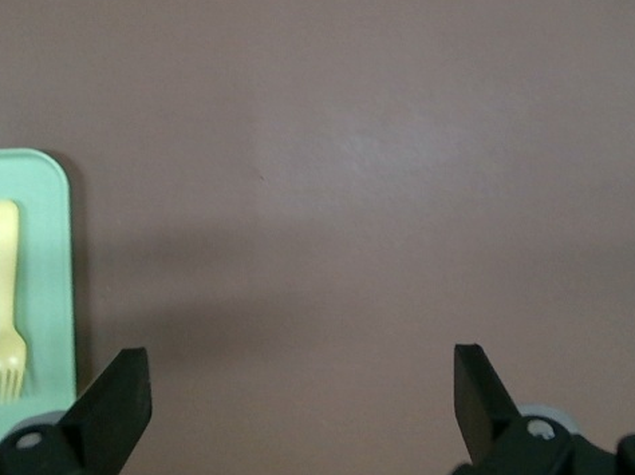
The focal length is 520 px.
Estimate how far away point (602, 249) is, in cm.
47.4
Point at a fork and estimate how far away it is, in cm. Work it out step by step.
Pixel: (7, 348)
Endpoints: (6, 199), (9, 401)
Apparent size = sqrt((9 - 6)^2 + (401 - 199)^2) = 202 px
True size ≈ 16.1 cm
Distance = focal length * true size / apparent size = 520 * 16.1 / 202 = 41.4 cm
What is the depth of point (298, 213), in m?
0.45
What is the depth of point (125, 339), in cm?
42.6
